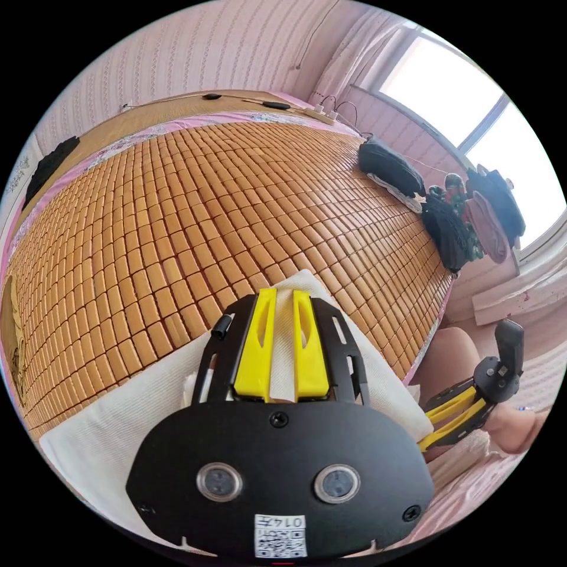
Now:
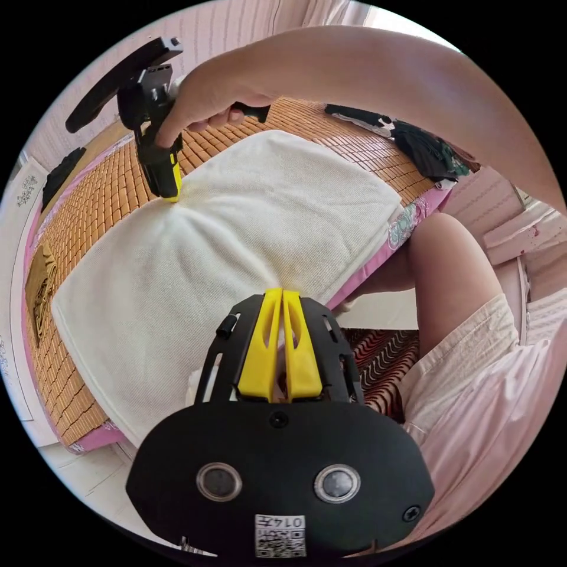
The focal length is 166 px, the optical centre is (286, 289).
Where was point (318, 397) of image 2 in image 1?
on the gripper
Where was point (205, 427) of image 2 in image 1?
on the gripper
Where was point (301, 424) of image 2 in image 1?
on the gripper
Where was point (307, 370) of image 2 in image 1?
moved
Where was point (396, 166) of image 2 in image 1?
[427, 262]
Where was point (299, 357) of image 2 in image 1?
moved
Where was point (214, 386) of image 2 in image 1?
on the gripper
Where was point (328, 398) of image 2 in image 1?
on the gripper
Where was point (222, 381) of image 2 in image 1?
on the gripper
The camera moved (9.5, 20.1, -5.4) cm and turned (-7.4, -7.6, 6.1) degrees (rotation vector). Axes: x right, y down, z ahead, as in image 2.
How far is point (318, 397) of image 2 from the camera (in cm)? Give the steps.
Same point in image 1: it moves with the camera, so can't triangulate
Depth ≈ 6.0 cm
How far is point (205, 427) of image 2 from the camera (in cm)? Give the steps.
Same point in image 1: it moves with the camera, so can't triangulate
Depth ≈ 4.0 cm
